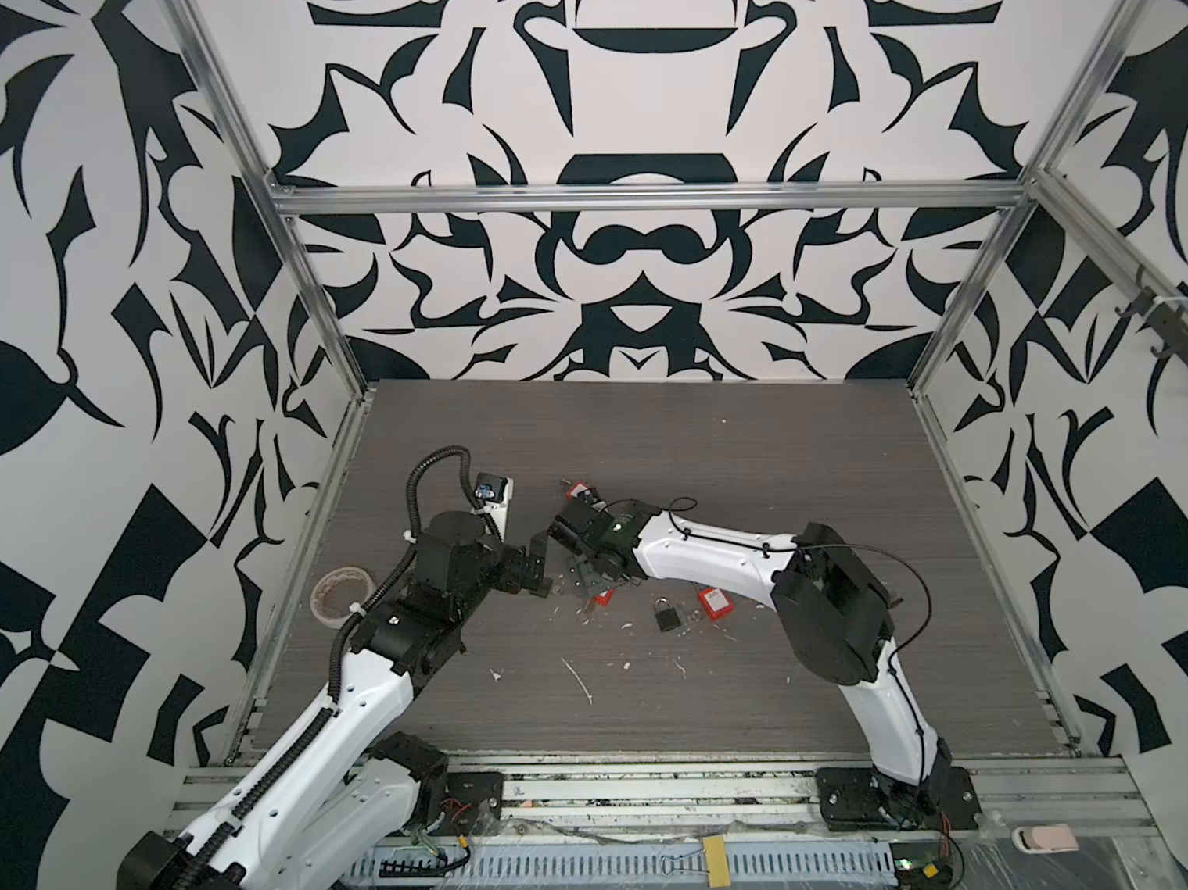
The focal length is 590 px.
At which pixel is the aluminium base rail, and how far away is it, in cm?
(788, 819), 74.3 cm
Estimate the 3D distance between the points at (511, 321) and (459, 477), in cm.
59.4
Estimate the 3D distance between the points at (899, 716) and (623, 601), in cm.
43.3
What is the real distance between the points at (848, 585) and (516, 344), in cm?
84.2
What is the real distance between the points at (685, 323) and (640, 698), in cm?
70.0
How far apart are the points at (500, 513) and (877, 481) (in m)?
0.753
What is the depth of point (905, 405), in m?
1.242
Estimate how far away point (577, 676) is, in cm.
86.2
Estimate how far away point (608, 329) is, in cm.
118.7
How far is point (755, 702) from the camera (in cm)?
83.9
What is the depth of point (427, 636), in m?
0.556
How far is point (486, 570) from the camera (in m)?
0.679
